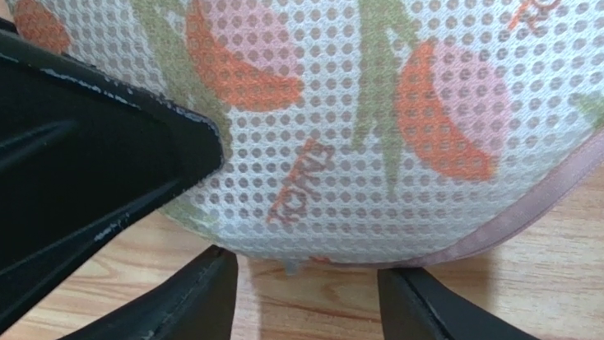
Question: Give the depth of the surface at x=127, y=49 relative to the camera. Use m. No need to be exact. Leave out the unit.
Answer: 0.12

Question: The surface at x=262, y=129 and the surface at x=470, y=292: which one is nearer to the camera?
Answer: surface at x=262, y=129

Question: depth from camera for the surface at x=387, y=306
Use m. No need to be exact. Leave out the unit.
Answer: 0.13

Question: Camera distance of the surface at x=151, y=48? Use m. No need to be exact. Leave out the unit.
Answer: 0.12

Question: What is the distance between the camera and the surface at x=183, y=81? Use m. No need to be exact. Leave out the unit.
Answer: 0.12

